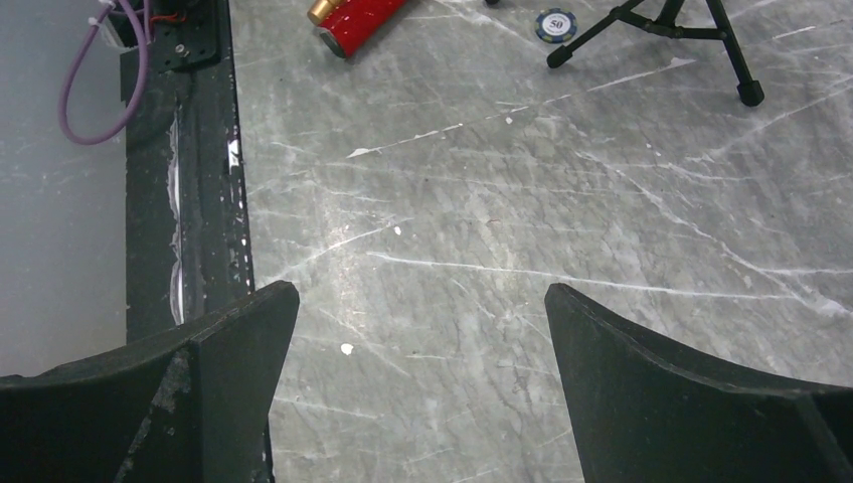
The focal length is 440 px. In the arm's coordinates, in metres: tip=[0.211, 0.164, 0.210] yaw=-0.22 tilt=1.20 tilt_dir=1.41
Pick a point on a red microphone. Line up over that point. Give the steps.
Red microphone: pixel (347, 27)
Going straight down, the gripper lands at: (462, 347)
Error right in the image ≈ -0.105 m
Error up in the image ≈ 0.300 m
Image right, in the arm's axes = (cos(yaw), sin(yaw)) = (cos(-0.22), sin(-0.22)) = (0.976, -0.218)
Image up, in the arm's axes = (-sin(yaw), cos(yaw)) = (0.218, 0.976)
Move = error right × image right + error up × image up = -0.105 × (0.976, -0.218) + 0.300 × (0.218, 0.976) = (-0.037, 0.316) m
Target = tip + move = (0.211, 0.164) + (-0.037, 0.316) = (0.174, 0.480) m
Distance to move = √((-0.037)² + 0.316²) = 0.318 m
Lined up before the move (within 0.02 m)? 0.318 ≥ 0.02, so no
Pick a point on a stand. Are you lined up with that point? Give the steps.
Stand: pixel (662, 27)
Going straight down, the gripper lands at: (462, 347)
Error right in the image ≈ 0.181 m
Error up in the image ≈ 0.268 m
Image right, in the arm's axes = (cos(yaw), sin(yaw)) = (cos(-0.22), sin(-0.22)) = (0.976, -0.218)
Image up, in the arm's axes = (-sin(yaw), cos(yaw)) = (0.218, 0.976)
Move = error right × image right + error up × image up = 0.181 × (0.976, -0.218) + 0.268 × (0.218, 0.976) = (0.235, 0.222) m
Target = tip + move = (0.211, 0.164) + (0.235, 0.222) = (0.446, 0.386) m
Distance to move = √(0.235² + 0.222²) = 0.323 m
Lined up (within 0.02 m)? 0.323 ≥ 0.02, so no
